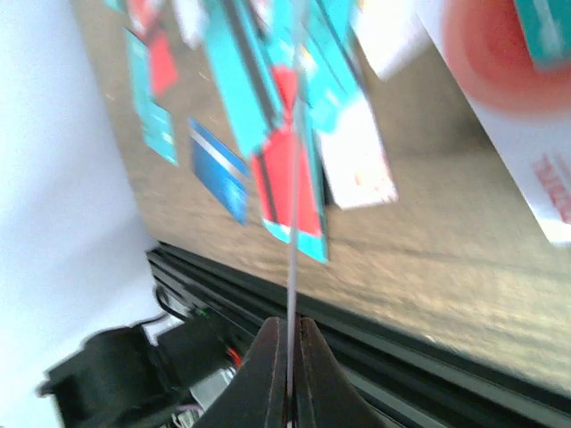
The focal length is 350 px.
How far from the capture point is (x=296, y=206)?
0.194 m

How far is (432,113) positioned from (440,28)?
2.6 cm

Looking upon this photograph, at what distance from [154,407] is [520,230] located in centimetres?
30.5

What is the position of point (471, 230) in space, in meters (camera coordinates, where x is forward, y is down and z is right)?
(0.121, 0.006, 0.066)

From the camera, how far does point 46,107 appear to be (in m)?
0.519

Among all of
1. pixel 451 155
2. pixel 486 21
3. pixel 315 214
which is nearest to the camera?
pixel 486 21

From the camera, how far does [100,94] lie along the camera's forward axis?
1.679 ft

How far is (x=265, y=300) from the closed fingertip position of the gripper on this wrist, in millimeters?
182

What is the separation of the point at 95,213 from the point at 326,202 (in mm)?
508

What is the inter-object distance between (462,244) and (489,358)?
46 millimetres

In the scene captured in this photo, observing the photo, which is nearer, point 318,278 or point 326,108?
point 326,108

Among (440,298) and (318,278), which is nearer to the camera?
(440,298)

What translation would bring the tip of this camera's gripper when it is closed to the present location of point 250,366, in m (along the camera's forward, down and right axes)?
(-0.029, -0.005, -0.008)

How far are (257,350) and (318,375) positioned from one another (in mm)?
16

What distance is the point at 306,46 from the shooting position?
0.500 feet

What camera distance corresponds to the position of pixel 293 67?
0.163 m

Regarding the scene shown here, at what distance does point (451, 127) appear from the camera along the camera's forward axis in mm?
115

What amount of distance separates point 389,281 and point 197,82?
0.190 meters

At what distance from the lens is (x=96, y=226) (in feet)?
1.864

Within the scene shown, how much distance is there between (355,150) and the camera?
151 millimetres

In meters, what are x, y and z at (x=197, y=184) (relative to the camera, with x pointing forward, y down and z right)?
(0.311, -0.027, -0.077)

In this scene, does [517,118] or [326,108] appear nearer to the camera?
[517,118]

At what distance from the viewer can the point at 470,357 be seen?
137 mm

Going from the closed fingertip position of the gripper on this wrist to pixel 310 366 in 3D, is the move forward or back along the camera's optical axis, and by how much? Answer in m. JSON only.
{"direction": "back", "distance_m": 0.028}

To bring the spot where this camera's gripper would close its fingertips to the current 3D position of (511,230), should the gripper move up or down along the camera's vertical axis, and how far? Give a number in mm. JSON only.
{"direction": "up", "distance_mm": 29}

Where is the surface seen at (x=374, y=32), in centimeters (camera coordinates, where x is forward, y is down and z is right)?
(12.6, -6.6, 3.3)

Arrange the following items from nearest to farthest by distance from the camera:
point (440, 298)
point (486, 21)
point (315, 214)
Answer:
point (486, 21) < point (440, 298) < point (315, 214)
